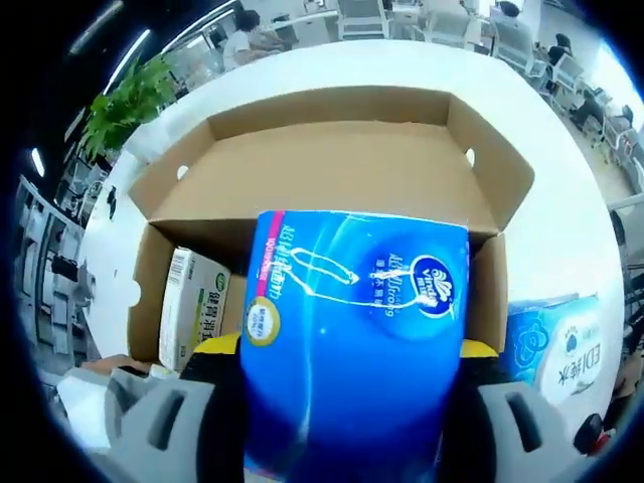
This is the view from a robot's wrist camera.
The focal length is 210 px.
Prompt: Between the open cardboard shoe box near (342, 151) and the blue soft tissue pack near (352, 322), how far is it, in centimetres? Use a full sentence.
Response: The 3D distance between the blue soft tissue pack near (352, 322) and the open cardboard shoe box near (342, 151) comes to 13.1 centimetres.

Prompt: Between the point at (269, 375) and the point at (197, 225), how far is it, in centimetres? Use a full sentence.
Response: The 3D distance between the point at (197, 225) and the point at (269, 375) comes to 12.8 centimetres.

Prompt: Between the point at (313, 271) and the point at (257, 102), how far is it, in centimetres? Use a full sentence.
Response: The 3D distance between the point at (257, 102) and the point at (313, 271) comes to 22.7 centimetres.

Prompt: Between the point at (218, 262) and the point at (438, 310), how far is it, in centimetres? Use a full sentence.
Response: The 3D distance between the point at (438, 310) and the point at (218, 262) comes to 21.1 centimetres.

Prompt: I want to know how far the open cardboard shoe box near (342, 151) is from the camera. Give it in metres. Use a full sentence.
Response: The estimated depth of the open cardboard shoe box near (342, 151) from the camera is 0.154 metres.

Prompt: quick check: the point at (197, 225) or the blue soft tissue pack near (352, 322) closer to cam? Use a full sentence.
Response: Of the point at (197, 225) and the blue soft tissue pack near (352, 322), the lower depth value goes to the blue soft tissue pack near (352, 322).

